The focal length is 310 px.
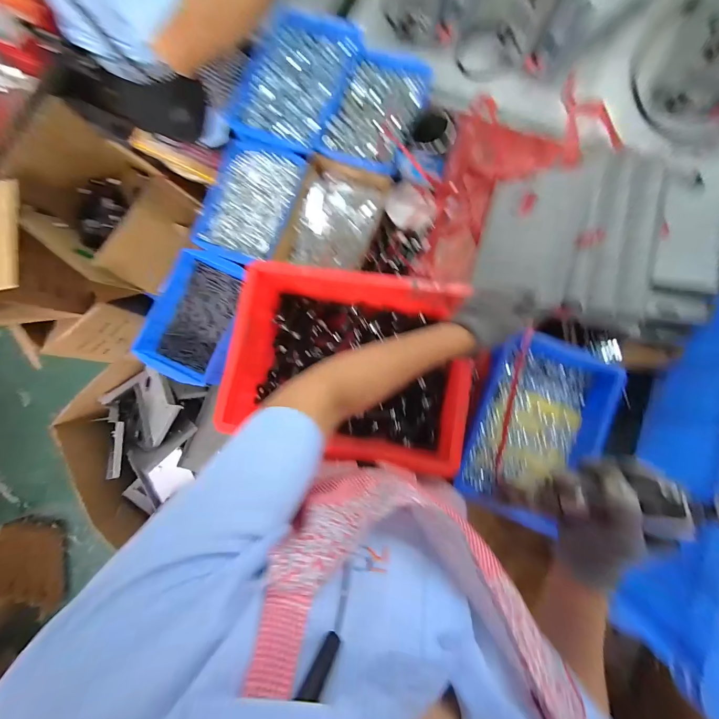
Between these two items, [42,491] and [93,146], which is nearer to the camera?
[93,146]

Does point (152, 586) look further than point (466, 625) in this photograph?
No

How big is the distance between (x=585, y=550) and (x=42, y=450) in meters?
2.10

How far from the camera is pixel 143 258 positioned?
3.515ft

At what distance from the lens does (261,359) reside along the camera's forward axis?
62.4cm

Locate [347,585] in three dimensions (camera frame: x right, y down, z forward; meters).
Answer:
(-0.007, 0.135, 0.188)

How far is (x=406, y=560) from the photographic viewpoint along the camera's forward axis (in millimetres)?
215

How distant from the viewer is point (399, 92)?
0.66 metres

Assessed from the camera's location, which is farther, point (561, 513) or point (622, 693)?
point (622, 693)

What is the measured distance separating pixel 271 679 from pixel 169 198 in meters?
1.31

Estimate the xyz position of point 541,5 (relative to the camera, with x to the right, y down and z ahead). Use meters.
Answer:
(0.338, -0.658, 0.582)

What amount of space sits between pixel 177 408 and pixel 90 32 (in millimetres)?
852

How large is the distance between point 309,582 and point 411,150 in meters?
0.68

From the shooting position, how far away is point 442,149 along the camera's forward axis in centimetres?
59.7

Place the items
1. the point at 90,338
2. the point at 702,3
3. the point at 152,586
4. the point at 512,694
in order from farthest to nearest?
1. the point at 90,338
2. the point at 702,3
3. the point at 512,694
4. the point at 152,586

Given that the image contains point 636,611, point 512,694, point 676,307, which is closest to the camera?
point 512,694

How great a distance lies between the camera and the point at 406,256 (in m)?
0.66

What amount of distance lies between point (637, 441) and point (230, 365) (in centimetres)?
75.8

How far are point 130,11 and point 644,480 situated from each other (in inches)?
40.26

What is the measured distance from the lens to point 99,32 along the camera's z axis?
0.64 m

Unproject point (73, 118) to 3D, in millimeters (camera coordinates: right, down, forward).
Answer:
(-929, -784, 1019)

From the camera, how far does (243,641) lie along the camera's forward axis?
14.1 centimetres

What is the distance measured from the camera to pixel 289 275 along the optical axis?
23.50 inches
